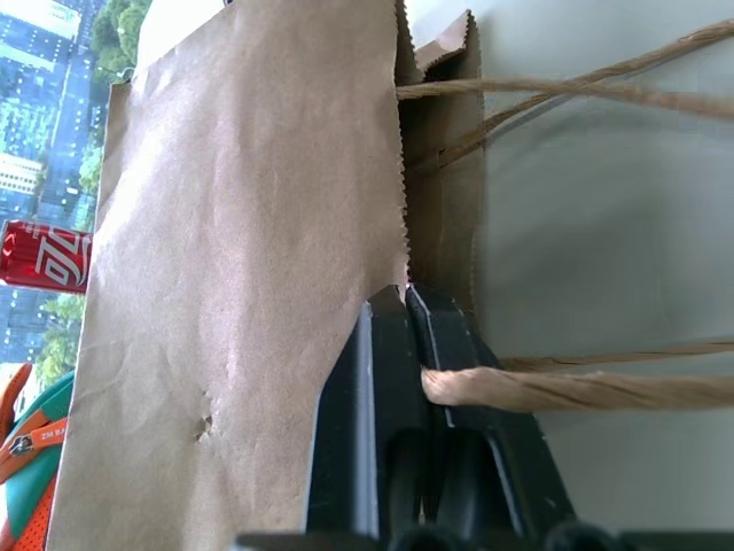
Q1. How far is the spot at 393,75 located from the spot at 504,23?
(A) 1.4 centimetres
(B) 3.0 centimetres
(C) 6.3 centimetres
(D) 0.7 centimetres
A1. (C) 6.3 centimetres

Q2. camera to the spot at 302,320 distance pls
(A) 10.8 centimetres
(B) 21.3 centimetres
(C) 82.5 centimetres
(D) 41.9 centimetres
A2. (A) 10.8 centimetres

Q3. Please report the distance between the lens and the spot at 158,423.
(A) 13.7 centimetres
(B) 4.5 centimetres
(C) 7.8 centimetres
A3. (A) 13.7 centimetres

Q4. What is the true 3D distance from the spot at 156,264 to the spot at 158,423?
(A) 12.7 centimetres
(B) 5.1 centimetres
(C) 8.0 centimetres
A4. (B) 5.1 centimetres

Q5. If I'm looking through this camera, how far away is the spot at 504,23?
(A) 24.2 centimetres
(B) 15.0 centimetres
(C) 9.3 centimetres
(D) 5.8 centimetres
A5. (B) 15.0 centimetres

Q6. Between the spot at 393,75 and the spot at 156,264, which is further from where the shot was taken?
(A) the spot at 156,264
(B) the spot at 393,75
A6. (A) the spot at 156,264

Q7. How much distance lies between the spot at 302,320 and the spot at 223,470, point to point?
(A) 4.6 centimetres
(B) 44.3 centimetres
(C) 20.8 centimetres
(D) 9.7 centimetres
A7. (A) 4.6 centimetres

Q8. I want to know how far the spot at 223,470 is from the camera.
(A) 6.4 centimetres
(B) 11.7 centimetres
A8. (B) 11.7 centimetres

